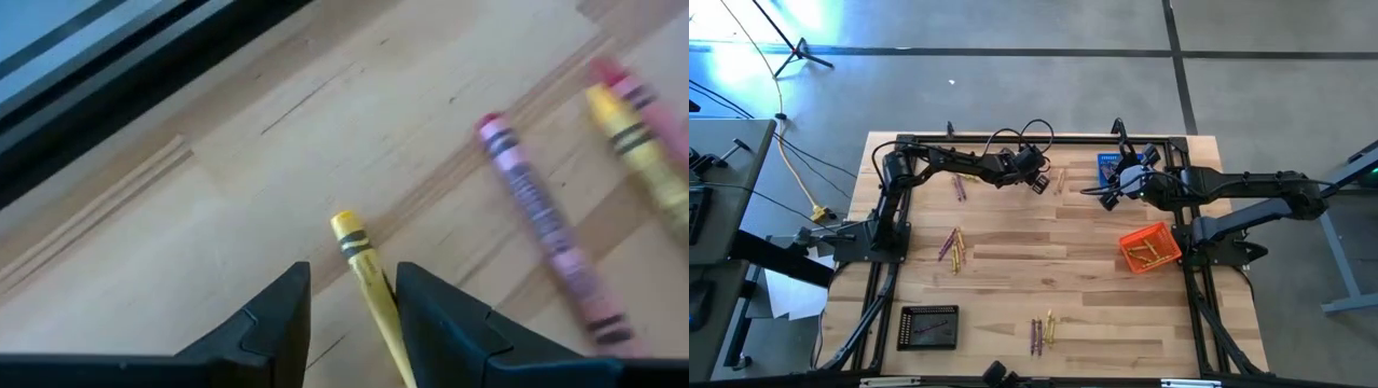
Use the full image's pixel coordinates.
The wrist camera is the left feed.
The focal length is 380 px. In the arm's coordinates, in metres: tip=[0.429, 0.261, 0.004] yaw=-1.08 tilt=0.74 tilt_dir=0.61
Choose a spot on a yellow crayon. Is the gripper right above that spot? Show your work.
Yellow crayon: pixel (363, 270)
Spot straight below the gripper: (359, 286)
Error right in the image: about 0.001 m
Error up in the image: about 0.005 m
Image right, in the arm's axes = (cos(yaw), sin(yaw)) = (cos(-1.08), sin(-1.08)) = (0.471, -0.882)
Image up, in the arm's axes = (-sin(yaw), cos(yaw)) = (0.882, 0.471)
Move = error right * image right + error up * image up = 0.001 * (0.471, -0.882) + 0.005 * (0.882, 0.471) = (0.005, 0.001) m
New position = tip + move = (0.429, 0.261) + (0.005, 0.001) = (0.434, 0.262) m
Length of the move = sqrt(0.005^2 + 0.001^2) = 0.005 m
Lined up (within 0.02 m)? 0.005 < 0.02, so yes
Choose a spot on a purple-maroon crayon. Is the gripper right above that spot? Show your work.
Purple-maroon crayon: pixel (540, 218)
Spot straight below the gripper: (359, 286)
Error right in the image: about 0.056 m
Error up in the image: about 0.019 m
Image right, in the arm's axes = (cos(yaw), sin(yaw)) = (cos(-1.08), sin(-1.08)) = (0.471, -0.882)
Image up, in the arm's axes = (-sin(yaw), cos(yaw)) = (0.882, 0.471)
Move = error right * image right + error up * image up = 0.056 * (0.471, -0.882) + 0.019 * (0.882, 0.471) = (0.043, -0.040) m
New position = tip + move = (0.429, 0.261) + (0.043, -0.040) = (0.472, 0.221) m
Length of the move = sqrt(0.043^2 + (-0.040)^2) = 0.059 m
Lined up (within 0.02 m)? 0.059 >= 0.02, so no
